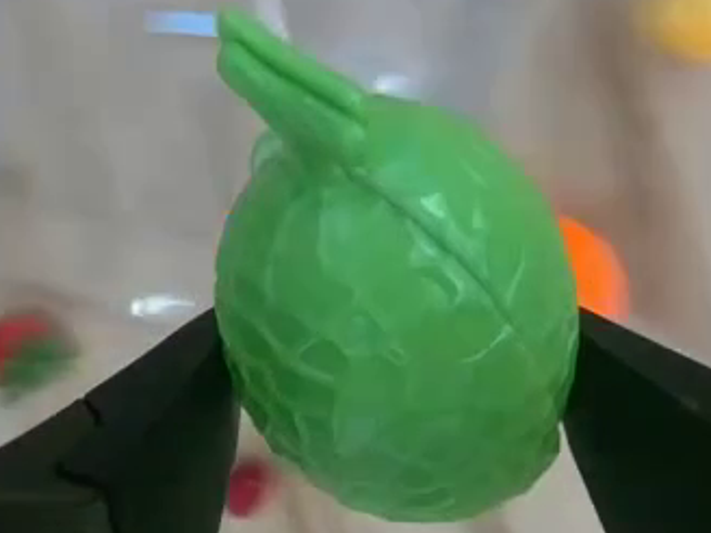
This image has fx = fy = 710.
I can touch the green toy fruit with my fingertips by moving one centimetre left, two centimetres up and three centimetres back.
